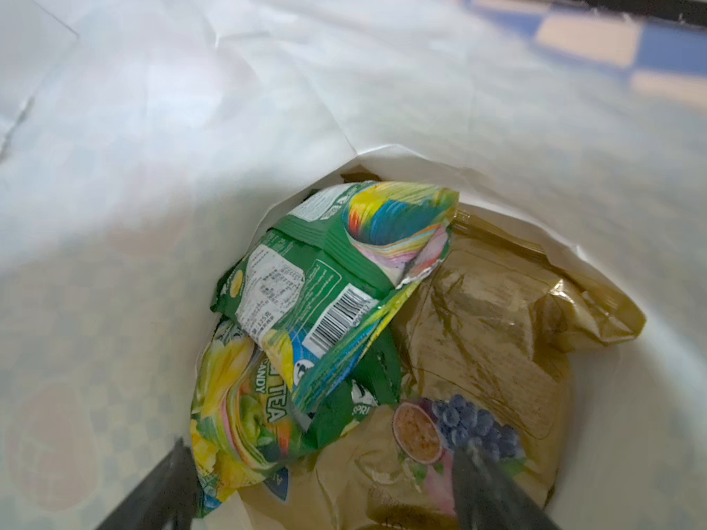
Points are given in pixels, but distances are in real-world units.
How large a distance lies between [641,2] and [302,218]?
304mm

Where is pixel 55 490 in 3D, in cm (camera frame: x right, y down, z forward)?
(-12.4, 8.8, 14.0)

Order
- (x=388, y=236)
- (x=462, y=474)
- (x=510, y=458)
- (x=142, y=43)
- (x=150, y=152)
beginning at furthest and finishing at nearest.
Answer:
(x=510, y=458) > (x=388, y=236) > (x=150, y=152) > (x=142, y=43) > (x=462, y=474)

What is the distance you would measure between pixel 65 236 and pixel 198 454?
0.426ft

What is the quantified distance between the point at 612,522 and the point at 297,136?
0.243 metres

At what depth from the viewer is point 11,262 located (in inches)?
4.73

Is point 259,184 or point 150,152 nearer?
point 150,152

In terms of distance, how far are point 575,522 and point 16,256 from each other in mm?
282

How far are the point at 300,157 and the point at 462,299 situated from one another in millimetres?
130

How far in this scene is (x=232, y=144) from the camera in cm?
18.2

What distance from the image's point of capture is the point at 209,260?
0.217m

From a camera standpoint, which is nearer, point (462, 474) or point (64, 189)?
point (462, 474)

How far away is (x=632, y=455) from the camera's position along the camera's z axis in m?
0.181

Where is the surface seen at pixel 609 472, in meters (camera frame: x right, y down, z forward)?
(0.127, 0.097, 0.190)

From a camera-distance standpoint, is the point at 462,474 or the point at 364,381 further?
the point at 364,381

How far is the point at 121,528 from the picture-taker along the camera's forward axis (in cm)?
6.2

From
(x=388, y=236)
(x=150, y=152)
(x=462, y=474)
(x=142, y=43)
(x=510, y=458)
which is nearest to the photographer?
(x=462, y=474)

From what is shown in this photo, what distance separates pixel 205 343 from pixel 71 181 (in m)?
0.134

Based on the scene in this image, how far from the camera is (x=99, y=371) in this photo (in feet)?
0.539

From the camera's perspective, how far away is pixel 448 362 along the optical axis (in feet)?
0.724

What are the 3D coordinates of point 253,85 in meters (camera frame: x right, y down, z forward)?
(-0.046, -0.077, 0.157)

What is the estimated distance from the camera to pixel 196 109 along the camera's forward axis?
0.492 ft

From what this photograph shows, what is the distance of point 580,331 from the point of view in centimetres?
21.3
